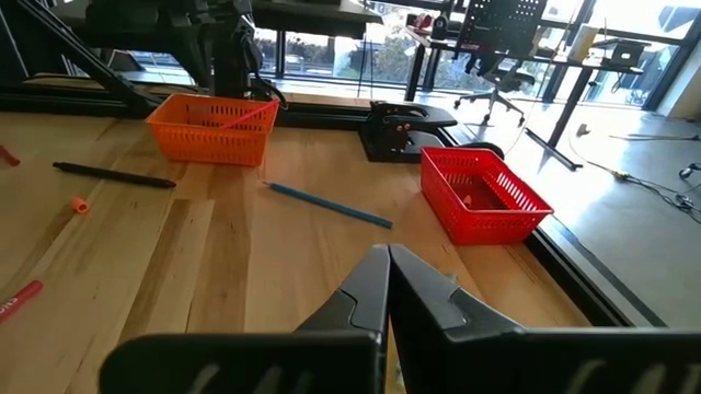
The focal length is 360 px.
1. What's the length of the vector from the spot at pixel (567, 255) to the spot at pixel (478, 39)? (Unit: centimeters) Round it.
Roughly 207 cm.
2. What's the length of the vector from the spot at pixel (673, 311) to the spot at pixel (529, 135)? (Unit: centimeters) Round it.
Roughly 198 cm.
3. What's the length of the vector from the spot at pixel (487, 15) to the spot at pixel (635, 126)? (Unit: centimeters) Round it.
Roughly 291 cm.
